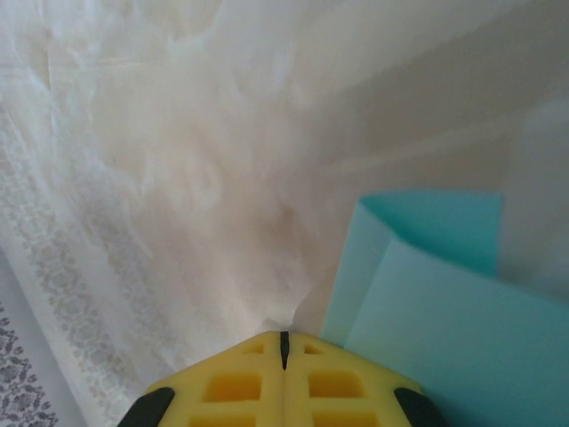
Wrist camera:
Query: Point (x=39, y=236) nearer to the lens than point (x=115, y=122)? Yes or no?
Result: no
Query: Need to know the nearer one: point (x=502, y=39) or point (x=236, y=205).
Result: point (x=502, y=39)
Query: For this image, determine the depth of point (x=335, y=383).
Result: 2.8 inches
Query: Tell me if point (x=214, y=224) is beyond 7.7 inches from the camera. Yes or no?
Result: no
